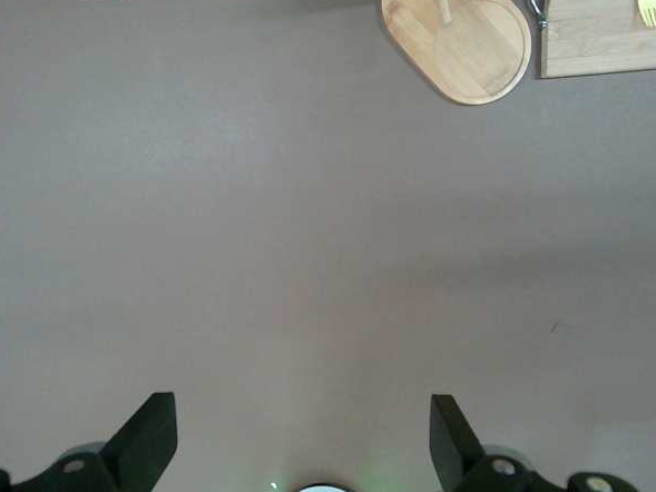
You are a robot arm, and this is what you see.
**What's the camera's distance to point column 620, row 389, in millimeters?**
The camera is 667 millimeters from point column 620, row 389.

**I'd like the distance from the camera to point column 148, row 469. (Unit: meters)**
Roughly 0.128 meters from the viewpoint.

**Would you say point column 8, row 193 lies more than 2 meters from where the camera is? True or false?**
false

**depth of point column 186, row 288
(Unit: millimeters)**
649 millimeters from the camera.

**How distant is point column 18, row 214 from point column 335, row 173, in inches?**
approx 18.5 inches

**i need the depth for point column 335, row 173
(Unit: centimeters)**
It's roughly 61.2 centimeters from the lens.

